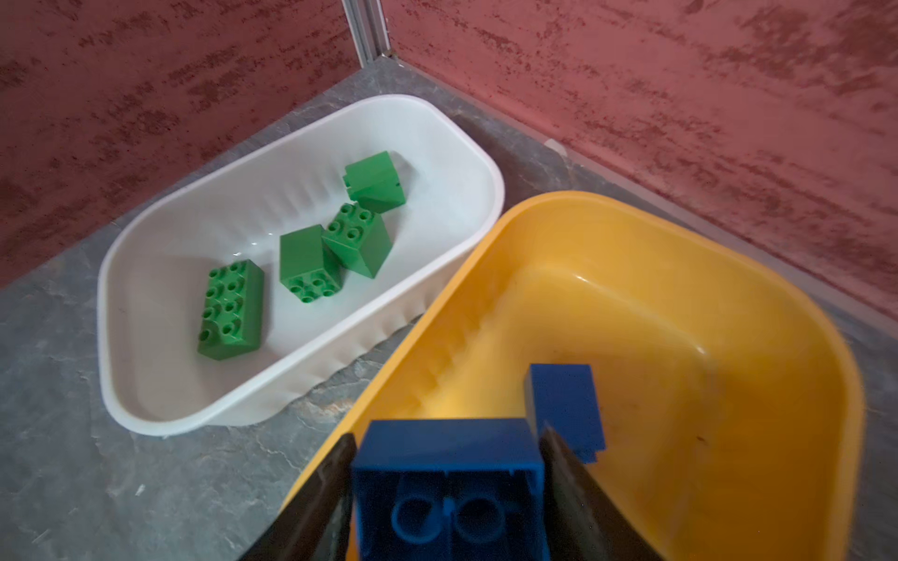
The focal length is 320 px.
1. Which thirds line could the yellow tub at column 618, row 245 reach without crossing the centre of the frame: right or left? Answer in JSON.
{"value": "right"}
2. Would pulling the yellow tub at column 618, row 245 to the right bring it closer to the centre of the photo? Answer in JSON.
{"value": "no"}
